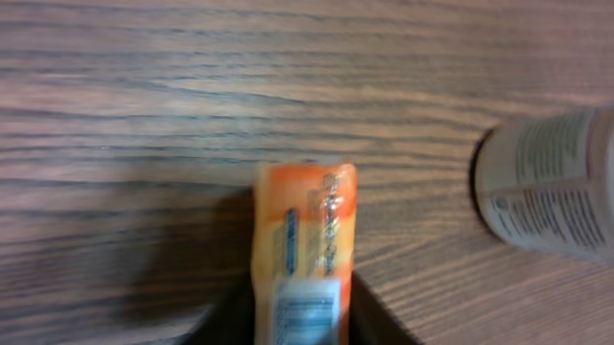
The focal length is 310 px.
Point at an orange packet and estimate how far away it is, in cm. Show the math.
Pixel: (305, 192)
Opposite edges: (253, 251), (352, 256)
Span in pixels = √((352 − 253)² + (256 − 251)²) = 99 px
True span ≈ 2.2 cm
Depth = focal length × true span / span in pixels = 310 × 2.2 / 99 = 6.9 cm
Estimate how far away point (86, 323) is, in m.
0.099
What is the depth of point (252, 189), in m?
0.120
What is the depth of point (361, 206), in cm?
13.6
